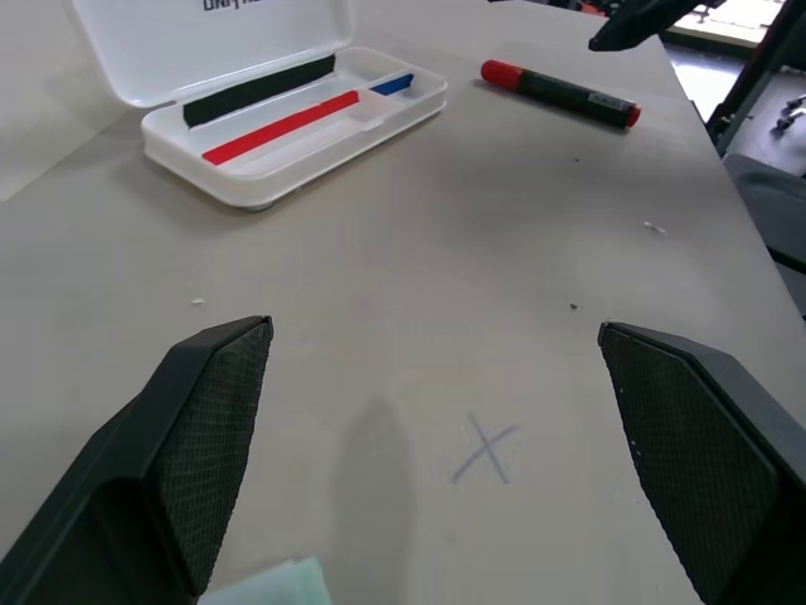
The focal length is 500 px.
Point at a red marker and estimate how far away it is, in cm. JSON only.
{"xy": [559, 91], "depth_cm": 40.3}
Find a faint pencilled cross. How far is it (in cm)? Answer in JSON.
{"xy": [486, 445], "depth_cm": 18.4}
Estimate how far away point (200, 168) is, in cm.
25.5
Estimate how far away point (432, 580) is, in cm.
15.1
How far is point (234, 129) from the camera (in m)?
0.32
